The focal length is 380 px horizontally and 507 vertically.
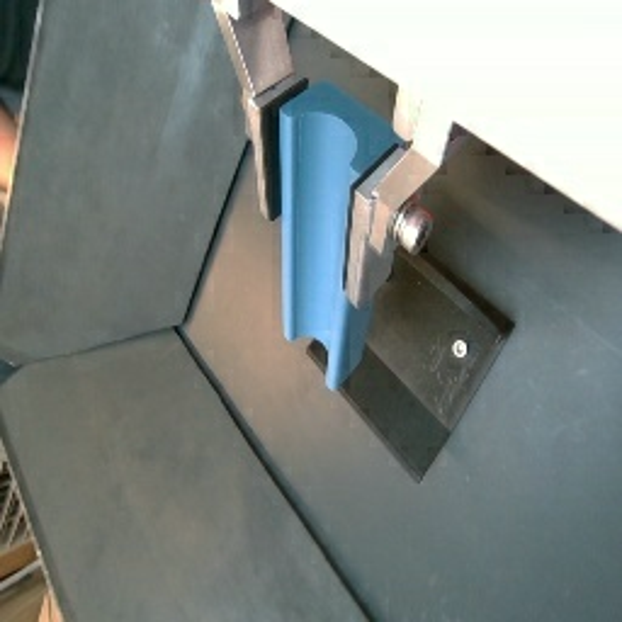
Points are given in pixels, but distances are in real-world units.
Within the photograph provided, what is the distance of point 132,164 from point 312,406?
0.268m

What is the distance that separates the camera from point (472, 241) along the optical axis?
0.285 meters

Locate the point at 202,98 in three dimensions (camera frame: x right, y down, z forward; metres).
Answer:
(-0.103, -0.162, 0.382)

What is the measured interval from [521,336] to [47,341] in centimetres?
51.0

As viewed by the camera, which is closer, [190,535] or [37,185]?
[190,535]

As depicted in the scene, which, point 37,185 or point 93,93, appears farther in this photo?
point 37,185

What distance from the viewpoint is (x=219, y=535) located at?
0.366m

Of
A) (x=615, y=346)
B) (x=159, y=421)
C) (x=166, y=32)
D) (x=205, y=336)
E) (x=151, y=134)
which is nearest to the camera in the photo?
(x=615, y=346)

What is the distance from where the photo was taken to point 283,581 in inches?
13.57

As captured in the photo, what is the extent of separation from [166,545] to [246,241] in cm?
24.2

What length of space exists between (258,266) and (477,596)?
0.293 m

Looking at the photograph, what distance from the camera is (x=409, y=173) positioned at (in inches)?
4.05

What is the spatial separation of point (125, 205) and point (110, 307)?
99 mm

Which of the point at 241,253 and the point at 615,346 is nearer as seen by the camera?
the point at 615,346

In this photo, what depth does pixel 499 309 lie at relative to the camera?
275mm

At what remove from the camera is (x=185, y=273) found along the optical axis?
1.458 ft

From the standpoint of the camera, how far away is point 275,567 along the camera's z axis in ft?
1.150

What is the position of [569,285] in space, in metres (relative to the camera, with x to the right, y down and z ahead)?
(0.178, -0.013, 0.251)

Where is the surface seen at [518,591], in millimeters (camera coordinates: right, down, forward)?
(155, 153, 272)

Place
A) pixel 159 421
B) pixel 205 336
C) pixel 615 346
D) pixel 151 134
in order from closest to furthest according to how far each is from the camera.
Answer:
pixel 615 346 → pixel 151 134 → pixel 159 421 → pixel 205 336

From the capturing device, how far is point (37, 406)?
443 millimetres

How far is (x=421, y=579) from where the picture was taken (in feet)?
1.021

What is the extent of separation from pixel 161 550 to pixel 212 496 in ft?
0.193
